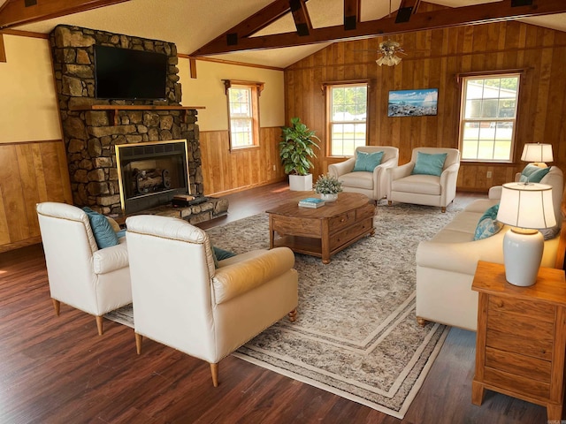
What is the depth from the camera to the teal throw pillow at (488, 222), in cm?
290.6
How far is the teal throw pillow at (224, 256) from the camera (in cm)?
303.2
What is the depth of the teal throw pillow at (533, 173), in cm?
416.8
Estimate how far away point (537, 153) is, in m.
5.04
